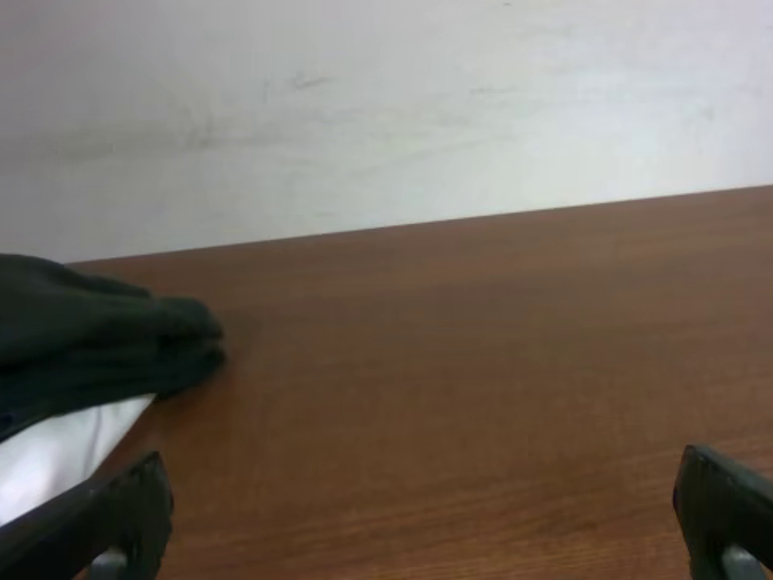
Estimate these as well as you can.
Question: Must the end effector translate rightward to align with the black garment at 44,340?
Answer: no

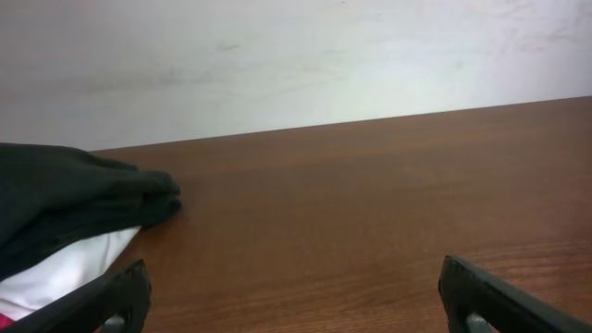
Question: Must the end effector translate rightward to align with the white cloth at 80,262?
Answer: no

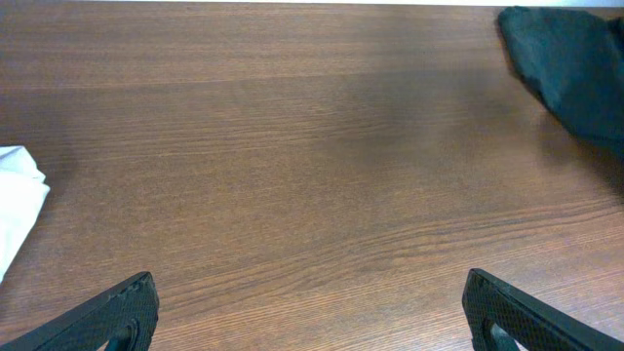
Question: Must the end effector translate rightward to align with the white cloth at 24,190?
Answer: no

